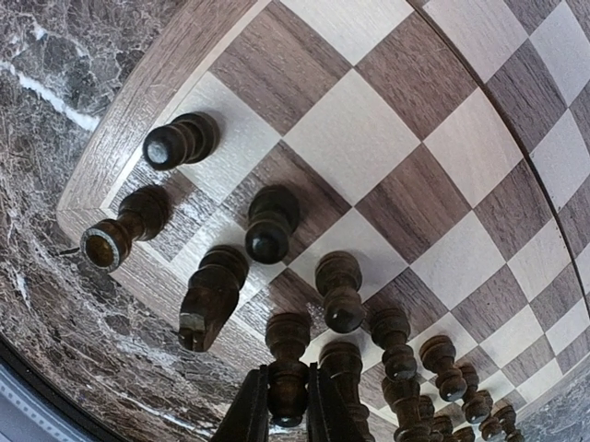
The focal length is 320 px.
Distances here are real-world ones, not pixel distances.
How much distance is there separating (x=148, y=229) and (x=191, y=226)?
0.015 meters

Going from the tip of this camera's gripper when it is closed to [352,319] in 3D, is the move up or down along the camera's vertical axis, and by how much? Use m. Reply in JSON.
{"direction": "up", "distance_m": 0.026}

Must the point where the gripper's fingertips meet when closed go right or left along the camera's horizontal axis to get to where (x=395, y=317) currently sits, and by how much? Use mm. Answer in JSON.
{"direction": "right", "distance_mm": 40}

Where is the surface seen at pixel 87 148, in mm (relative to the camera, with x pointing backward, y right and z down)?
(-94, -70, -26)

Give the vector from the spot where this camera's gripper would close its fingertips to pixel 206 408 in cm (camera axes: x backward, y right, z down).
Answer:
(-8.3, -5.2, 7.0)

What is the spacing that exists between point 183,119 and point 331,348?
0.315ft

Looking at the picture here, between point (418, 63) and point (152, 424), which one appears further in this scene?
point (152, 424)

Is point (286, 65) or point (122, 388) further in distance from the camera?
point (122, 388)

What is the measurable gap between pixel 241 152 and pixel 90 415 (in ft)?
0.870

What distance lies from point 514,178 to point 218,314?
0.106 metres

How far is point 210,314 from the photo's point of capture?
0.076m

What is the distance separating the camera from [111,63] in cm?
10.6

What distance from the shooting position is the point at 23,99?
11.0 centimetres

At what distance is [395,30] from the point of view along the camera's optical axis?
7.7 cm

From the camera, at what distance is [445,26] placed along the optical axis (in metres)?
0.075

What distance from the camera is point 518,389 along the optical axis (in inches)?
5.17

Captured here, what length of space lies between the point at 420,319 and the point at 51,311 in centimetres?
20.8

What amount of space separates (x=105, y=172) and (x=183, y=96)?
0.130ft

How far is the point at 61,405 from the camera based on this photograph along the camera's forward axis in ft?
0.659

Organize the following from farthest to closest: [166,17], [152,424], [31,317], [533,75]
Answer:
[152,424] → [31,317] → [166,17] → [533,75]

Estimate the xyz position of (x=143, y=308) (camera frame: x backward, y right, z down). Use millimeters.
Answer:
(-149, -74, 45)

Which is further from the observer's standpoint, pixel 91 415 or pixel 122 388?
pixel 91 415

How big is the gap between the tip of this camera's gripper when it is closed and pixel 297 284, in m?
0.034

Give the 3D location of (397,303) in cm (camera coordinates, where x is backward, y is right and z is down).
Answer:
(-11.0, 4.1, 3.0)

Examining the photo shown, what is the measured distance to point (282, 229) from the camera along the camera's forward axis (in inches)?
2.99

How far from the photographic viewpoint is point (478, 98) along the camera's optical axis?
82 mm

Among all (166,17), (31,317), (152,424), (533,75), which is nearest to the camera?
(533,75)
